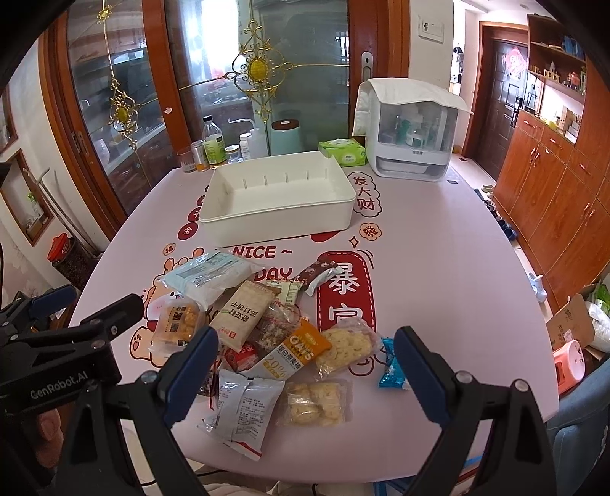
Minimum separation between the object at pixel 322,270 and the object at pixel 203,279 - 6 centimeters
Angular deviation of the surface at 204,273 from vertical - 61°
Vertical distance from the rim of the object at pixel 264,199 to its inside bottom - 8 centimeters
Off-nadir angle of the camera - 43°
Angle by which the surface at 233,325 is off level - 9°
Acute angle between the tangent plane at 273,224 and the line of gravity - 5°
